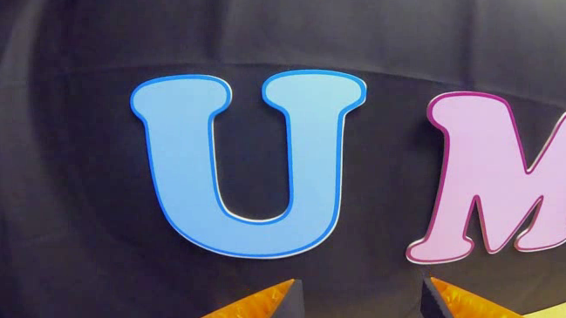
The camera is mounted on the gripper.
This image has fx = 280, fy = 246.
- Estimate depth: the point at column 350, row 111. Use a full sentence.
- By my estimate, the point at column 350, row 111 is 35.7 cm from the camera.
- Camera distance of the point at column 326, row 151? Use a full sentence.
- The camera is separated from the point at column 326, row 151 by 36.9 cm.
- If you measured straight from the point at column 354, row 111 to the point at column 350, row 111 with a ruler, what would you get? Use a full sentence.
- The actual distance between the point at column 354, row 111 and the point at column 350, row 111 is close to 0.6 cm.
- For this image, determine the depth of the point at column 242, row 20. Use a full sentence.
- The point at column 242, row 20 is at a depth of 35.0 cm.
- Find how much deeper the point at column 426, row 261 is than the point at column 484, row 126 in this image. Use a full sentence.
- The distance from the camera to the point at column 426, row 261 exceeds that to the point at column 484, row 126 by 7.2 cm.
